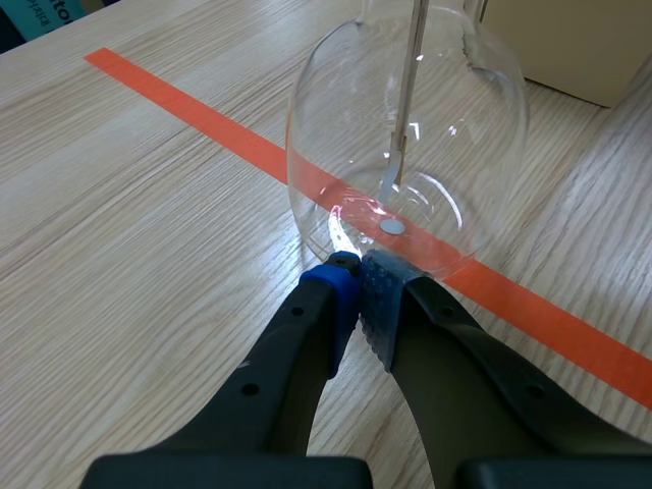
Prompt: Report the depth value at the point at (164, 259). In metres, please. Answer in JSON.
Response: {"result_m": 0.20}

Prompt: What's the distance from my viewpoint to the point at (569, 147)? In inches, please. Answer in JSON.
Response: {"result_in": 9}

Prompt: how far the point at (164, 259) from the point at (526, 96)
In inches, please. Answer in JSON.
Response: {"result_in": 9}

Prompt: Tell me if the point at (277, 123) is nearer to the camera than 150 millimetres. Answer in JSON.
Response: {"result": false}

